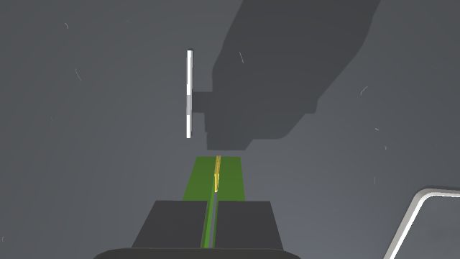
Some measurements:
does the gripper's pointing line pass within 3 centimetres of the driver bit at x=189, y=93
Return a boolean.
False
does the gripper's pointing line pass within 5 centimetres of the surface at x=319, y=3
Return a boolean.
False
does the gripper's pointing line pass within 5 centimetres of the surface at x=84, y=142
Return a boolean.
False
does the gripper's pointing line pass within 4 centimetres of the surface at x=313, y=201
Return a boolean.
False
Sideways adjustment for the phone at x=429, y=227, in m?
Right 0.184 metres.
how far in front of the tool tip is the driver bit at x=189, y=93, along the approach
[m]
0.016 metres.
